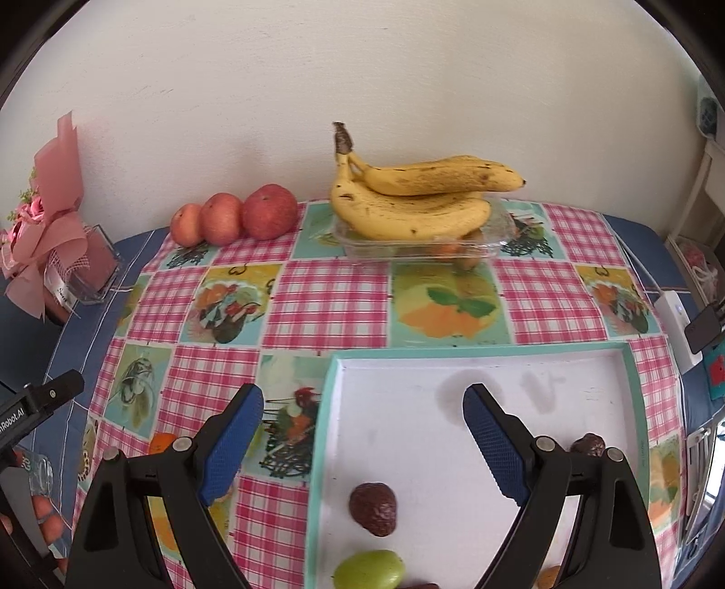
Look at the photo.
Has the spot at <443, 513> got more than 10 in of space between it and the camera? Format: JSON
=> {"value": false}
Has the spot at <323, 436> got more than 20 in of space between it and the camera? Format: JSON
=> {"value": false}
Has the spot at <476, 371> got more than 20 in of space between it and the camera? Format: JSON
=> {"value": false}
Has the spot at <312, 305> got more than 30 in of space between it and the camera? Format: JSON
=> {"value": false}
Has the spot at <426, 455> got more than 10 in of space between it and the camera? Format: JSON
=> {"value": false}
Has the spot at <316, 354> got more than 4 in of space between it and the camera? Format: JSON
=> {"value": true}
